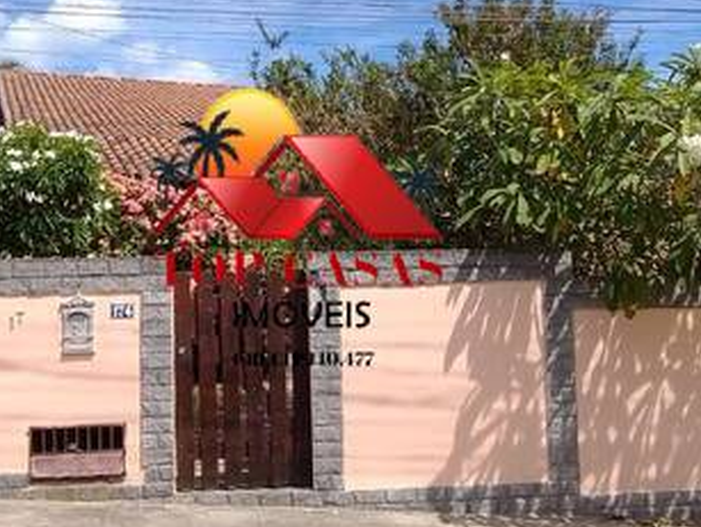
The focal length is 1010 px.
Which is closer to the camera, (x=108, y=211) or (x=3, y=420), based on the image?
(x=3, y=420)

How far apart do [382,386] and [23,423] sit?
2433 mm

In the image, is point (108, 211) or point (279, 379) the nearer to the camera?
point (279, 379)

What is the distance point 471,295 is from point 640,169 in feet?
4.76

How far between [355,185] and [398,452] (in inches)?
106

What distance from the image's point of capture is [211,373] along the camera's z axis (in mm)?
6955

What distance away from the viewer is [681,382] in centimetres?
726

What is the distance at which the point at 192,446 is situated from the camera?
6908mm

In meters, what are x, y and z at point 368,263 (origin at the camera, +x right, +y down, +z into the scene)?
(0.12, 0.00, 7.06)

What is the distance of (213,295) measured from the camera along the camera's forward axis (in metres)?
7.00

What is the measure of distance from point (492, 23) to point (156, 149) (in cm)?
560

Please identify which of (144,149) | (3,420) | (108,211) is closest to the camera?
(3,420)

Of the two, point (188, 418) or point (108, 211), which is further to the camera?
point (108, 211)

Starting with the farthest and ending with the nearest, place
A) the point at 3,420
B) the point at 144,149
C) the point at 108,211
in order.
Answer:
the point at 144,149 > the point at 108,211 > the point at 3,420

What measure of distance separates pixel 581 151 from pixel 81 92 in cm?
1600

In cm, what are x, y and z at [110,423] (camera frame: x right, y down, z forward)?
(-162, 108, 677)

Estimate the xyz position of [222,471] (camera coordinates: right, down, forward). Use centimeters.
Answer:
(-88, 143, 695)

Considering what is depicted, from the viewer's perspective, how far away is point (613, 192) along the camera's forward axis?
6543mm

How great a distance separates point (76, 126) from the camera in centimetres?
1696

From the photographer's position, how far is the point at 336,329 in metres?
7.03

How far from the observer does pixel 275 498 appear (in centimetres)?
690

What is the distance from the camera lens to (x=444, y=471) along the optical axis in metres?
7.08

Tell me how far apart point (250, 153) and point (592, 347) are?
4351 mm
